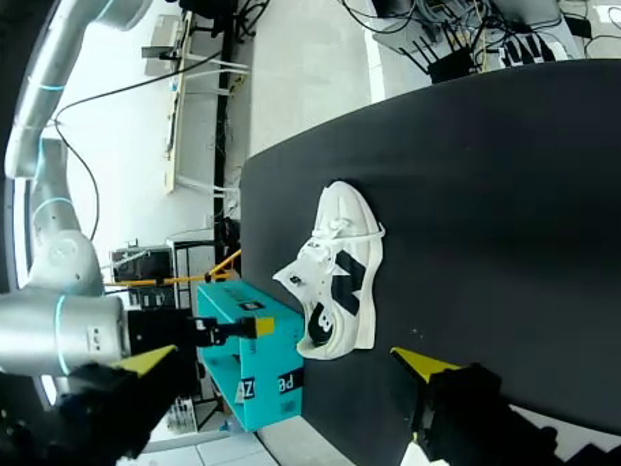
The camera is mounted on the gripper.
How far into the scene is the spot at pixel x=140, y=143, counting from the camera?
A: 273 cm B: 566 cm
A
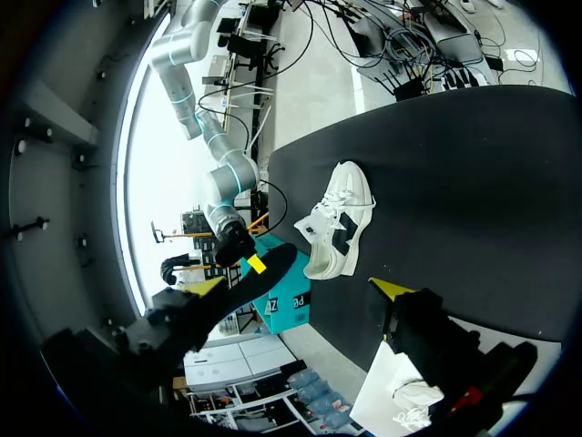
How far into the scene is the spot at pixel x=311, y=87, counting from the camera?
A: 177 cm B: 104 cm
A
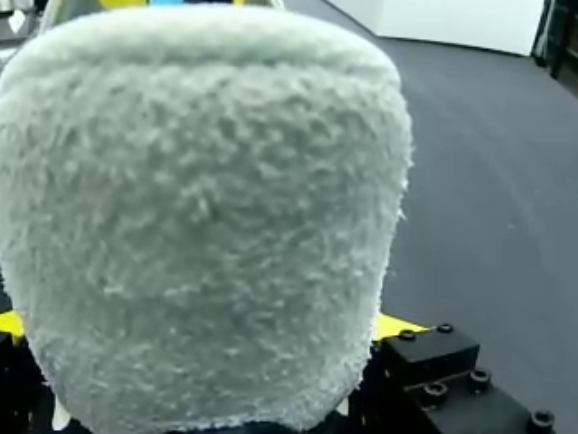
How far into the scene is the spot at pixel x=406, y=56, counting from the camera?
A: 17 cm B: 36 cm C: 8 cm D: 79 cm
B
